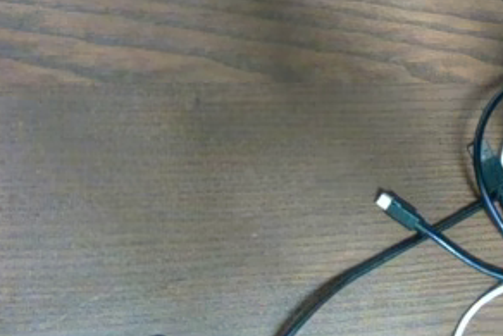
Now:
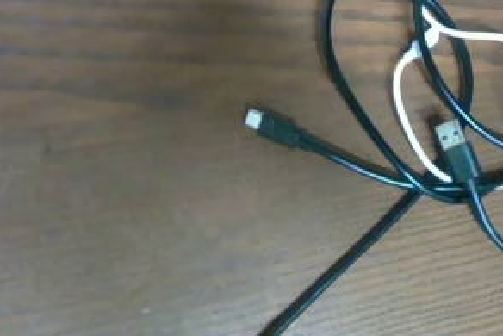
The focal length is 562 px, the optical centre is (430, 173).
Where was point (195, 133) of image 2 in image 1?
[306, 103]
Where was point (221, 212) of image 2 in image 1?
[319, 167]
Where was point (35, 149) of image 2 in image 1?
[189, 99]
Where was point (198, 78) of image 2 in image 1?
[313, 61]
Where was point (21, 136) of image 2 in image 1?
[180, 89]
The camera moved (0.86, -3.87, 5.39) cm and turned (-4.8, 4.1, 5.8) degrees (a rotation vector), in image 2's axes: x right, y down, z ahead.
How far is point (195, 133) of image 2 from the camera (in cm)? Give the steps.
Match in image 1: (306, 103)
Lens distortion: small
Corrected for the turn = (306, 103) rotated by (4.8, -4.1, -5.8) degrees = (252, 68)
Parallax in y = 68 − 133 = -65 px
Pixels from centre = 68 − 173 = -105 px
Depth = (focal length × move down − pixels from centre × move ahead) / parallax = (562 × (-3.87) − (-105) × 5.39) / (-65) = (-2174.94 − (-565.95)) / (-65) = -1608.99 / (-65) = 24.8 cm
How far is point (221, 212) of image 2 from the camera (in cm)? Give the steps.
Match in image 1: (319, 167)
Lens distortion: small
Corrected for the turn = (319, 167) rotated by (4.8, -4.1, -5.8) degrees = (274, 133)
Parallax in y = 133 − 212 = -79 px
Pixels from centre = 133 − 173 = -40 px
Depth = (focal length × move down − pixels from centre × move ahead) / parallax = (562 × (-3.87) − (-40) × 5.39) / (-79) = (-2174.94 − (-215.6)) / (-79) = -1959.34 / (-79) = 24.8 cm
